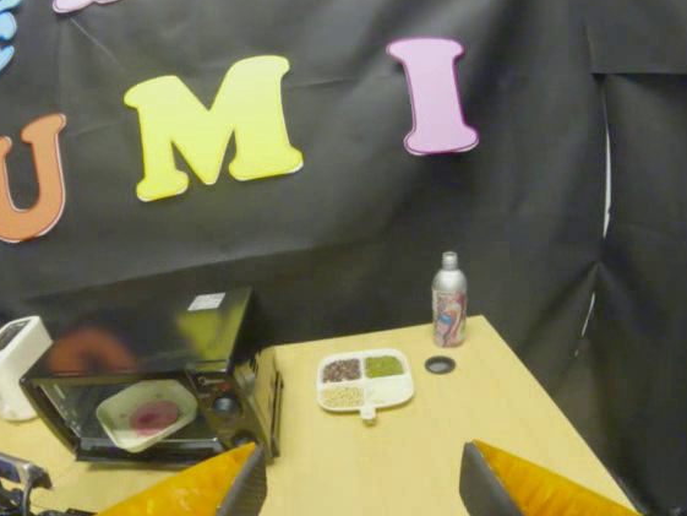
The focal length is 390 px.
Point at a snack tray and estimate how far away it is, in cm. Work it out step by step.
Pixel: (365, 384)
Endpoints: (317, 388), (413, 381)
Apparent span = √((413 − 317)² + (388 − 381)²) = 96 px
Actual span ≈ 16.3 cm
Depth = focal length × actual span ÷ apparent span = 390 × 16.3 ÷ 96 = 66.2 cm
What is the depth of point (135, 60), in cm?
58.7
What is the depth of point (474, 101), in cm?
71.3
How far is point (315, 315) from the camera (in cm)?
90.8
